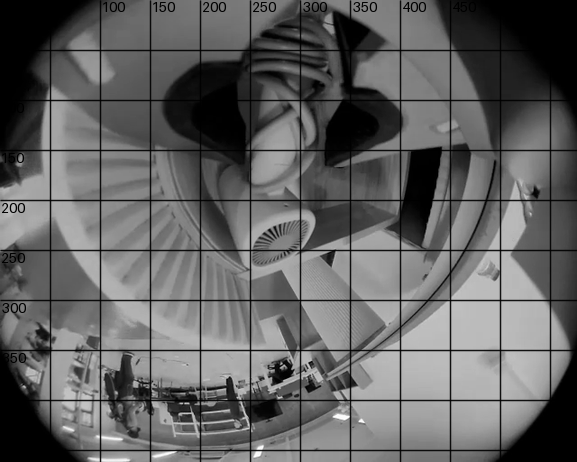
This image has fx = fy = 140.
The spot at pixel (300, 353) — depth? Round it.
~111 centimetres
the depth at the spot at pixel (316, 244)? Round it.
~16 centimetres
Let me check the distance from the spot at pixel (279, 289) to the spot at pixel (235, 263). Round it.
~124 centimetres
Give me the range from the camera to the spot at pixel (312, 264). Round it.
~79 centimetres
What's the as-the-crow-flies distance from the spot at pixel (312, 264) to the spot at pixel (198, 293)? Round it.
~77 centimetres
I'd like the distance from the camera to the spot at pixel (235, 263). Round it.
~12 centimetres
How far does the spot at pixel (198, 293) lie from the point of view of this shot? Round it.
~7 centimetres
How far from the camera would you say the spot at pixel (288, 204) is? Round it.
~9 centimetres
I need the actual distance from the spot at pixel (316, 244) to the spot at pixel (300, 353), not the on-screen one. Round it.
~154 centimetres
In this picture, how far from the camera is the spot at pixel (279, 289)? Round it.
~125 centimetres
